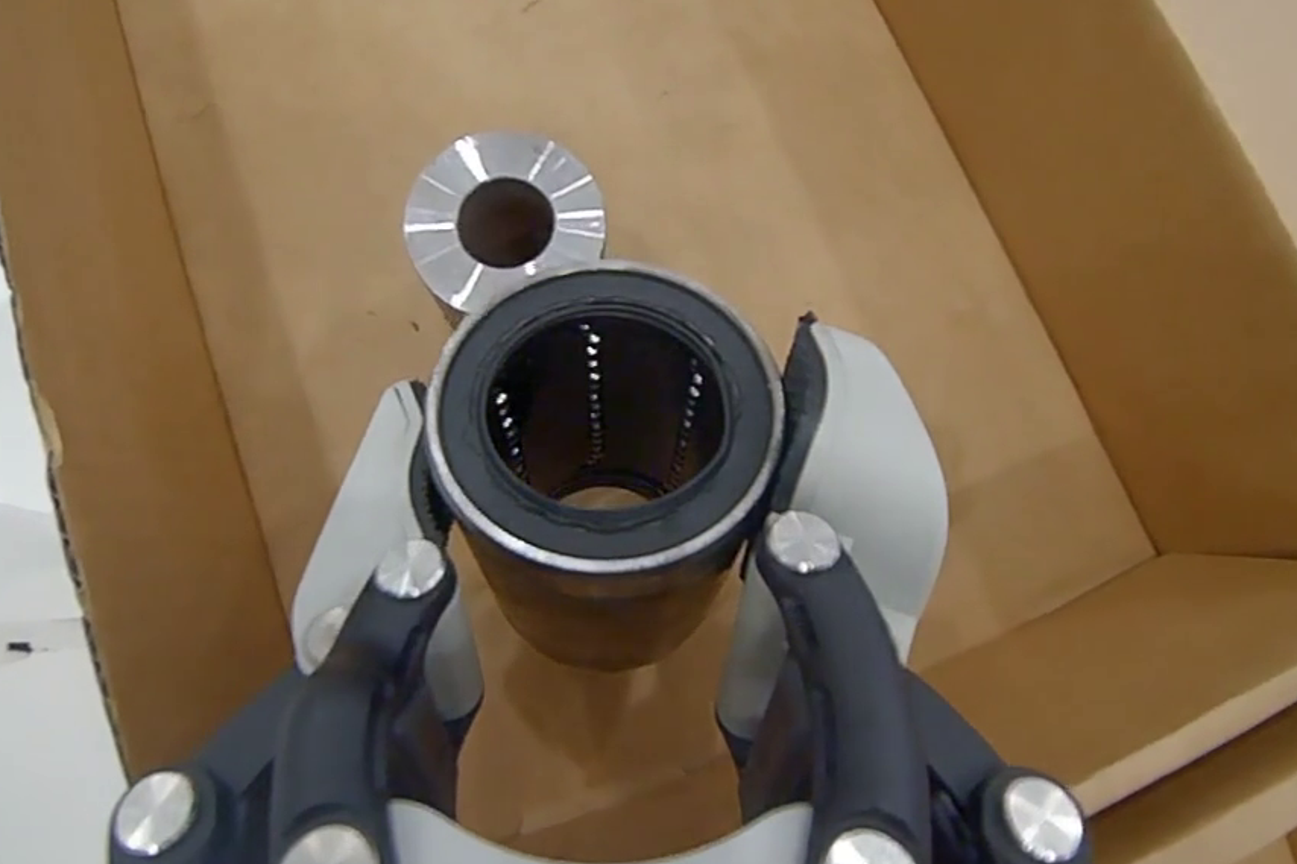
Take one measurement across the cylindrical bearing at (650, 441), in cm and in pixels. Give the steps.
Physical size ≈ 4.9 cm
Endpoints: (468, 536), (777, 375)
Apparent size = √((777 - 468)² + (536 - 375)²) = 348 px
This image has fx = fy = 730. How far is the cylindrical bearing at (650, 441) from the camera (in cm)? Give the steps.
Depth = focal length · physical size / apparent size = 730 · 4.9 / 348 = 10.3 cm
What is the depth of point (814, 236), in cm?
18.8
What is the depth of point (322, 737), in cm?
6.8
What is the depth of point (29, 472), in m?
0.173
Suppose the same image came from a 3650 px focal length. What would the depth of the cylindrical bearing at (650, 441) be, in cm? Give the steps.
Depth = focal length · physical size / apparent size = 3650 · 4.9 / 348 = 51.4 cm
